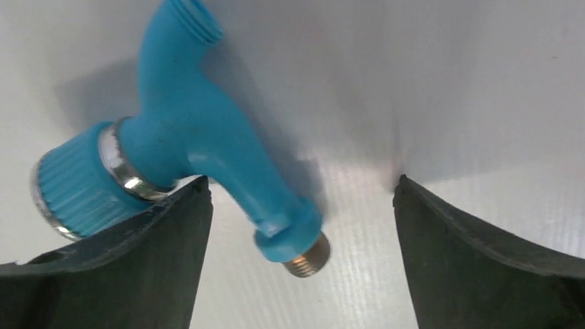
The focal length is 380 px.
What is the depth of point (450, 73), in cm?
13.1
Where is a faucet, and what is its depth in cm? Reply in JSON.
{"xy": [115, 170], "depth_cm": 11.8}
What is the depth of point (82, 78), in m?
0.138
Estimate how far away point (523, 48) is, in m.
0.125
